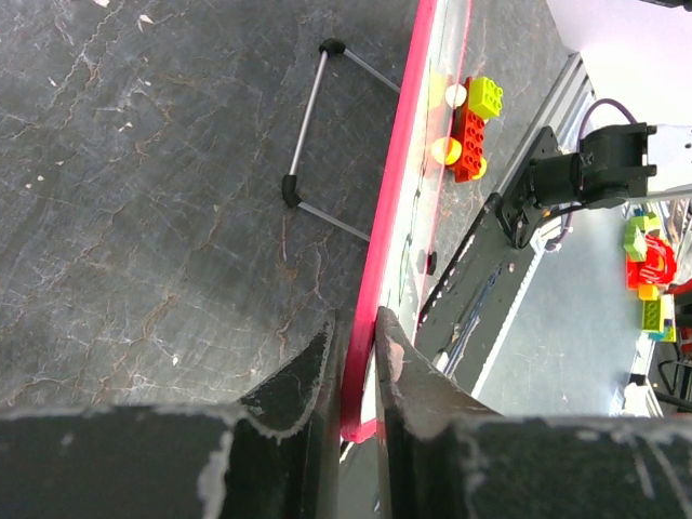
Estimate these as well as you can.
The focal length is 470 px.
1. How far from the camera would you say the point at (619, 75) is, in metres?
Close to 0.761 m.
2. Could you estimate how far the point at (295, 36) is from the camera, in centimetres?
Estimated at 38.2 cm.
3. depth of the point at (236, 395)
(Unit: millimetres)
It's 332 mm away.
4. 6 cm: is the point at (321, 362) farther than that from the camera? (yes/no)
yes
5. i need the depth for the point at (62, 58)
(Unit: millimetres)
Roughly 273 mm.
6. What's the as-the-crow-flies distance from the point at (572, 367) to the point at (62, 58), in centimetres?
They're about 69.8 cm apart.
